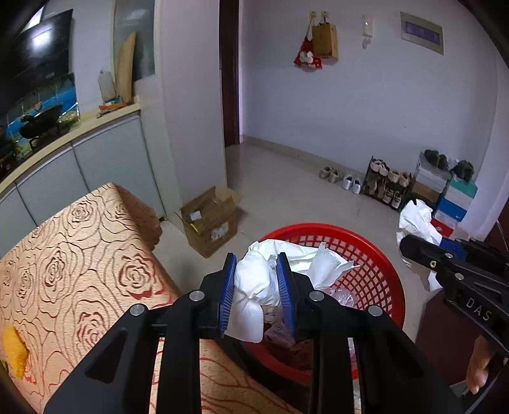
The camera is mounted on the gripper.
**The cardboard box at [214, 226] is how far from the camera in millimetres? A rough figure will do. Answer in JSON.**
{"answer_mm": 968}

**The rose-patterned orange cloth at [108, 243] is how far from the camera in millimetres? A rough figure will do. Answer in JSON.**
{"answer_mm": 217}

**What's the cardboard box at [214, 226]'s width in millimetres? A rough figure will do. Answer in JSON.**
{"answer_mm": 362}

